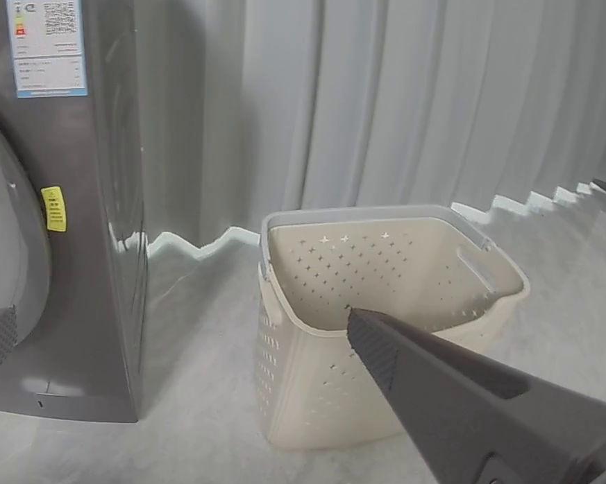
Which is at a greater distance from the camera, the point at (362,417) or the point at (348,380)? Answer in a sentence.

Depth comparison of the point at (362,417) and the point at (348,380): the farther is the point at (362,417).

Camera-to-point at (96,350) range? Answer in a sentence.

The point at (96,350) lies at roughly 45.3 cm from the camera.

Give me the range from the camera to the point at (465,295). Answer in a sentence.

The point at (465,295) is at a depth of 68.6 cm.

Say the depth of the point at (289,445). Answer in a sentence.

The distance from the camera to the point at (289,445) is 63.9 cm.

Guess how far the point at (437,309) is from the lens. Answer in a sentence.

The point at (437,309) appears at a camera distance of 76.4 cm.

Measure the straight-line distance from the point at (289,445) to the point at (348,380). Answer in a sentence.

Measured point to point, the point at (289,445) and the point at (348,380) are 22.0 cm apart.

How far off is the point at (203,249) from whoever took this picture? Answer in a sentence.

The camera is separated from the point at (203,249) by 104.8 cm.

